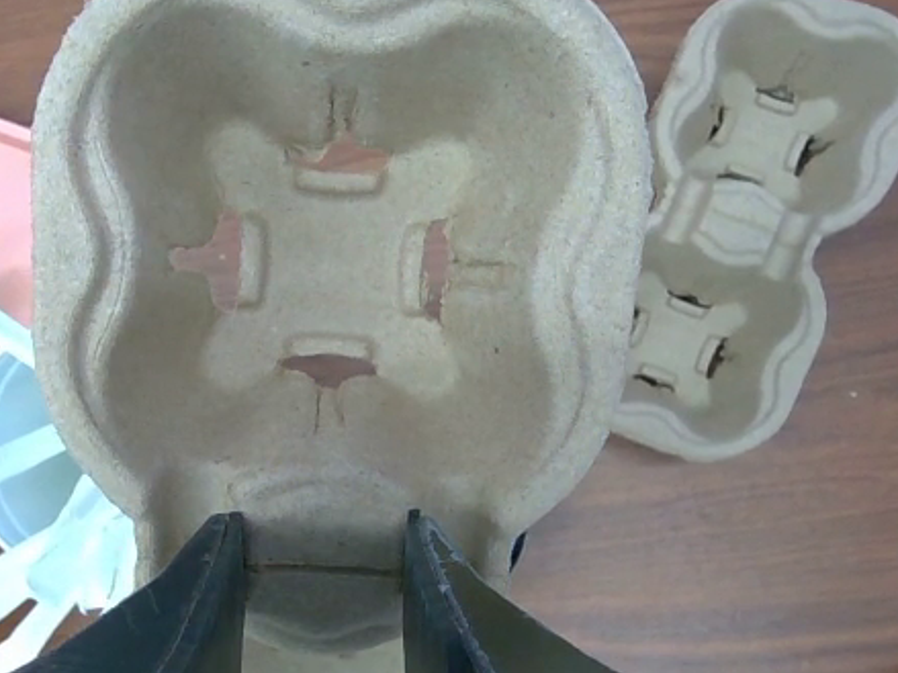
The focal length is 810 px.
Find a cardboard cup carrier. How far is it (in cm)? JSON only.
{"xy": [336, 268], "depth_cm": 17.4}
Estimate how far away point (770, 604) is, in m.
0.424
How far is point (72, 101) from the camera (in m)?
0.130
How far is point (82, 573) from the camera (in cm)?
29.4
